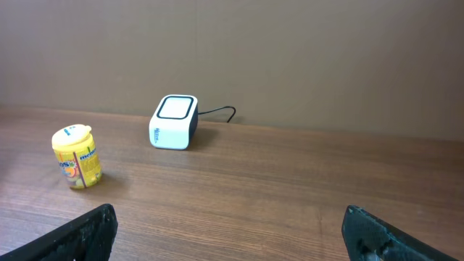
[INFO] est. length of the can (inches): 4
[INFO] the can observed depth (inches): 14
